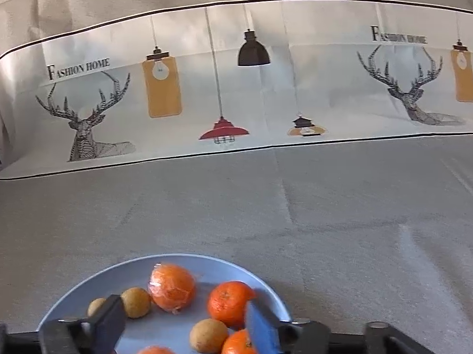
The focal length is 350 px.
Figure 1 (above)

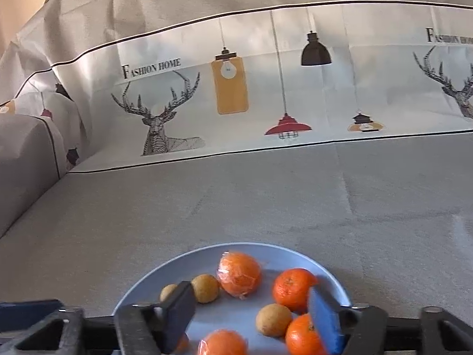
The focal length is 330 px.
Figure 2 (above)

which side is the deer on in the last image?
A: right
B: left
A
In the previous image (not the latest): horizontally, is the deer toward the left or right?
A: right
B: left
A
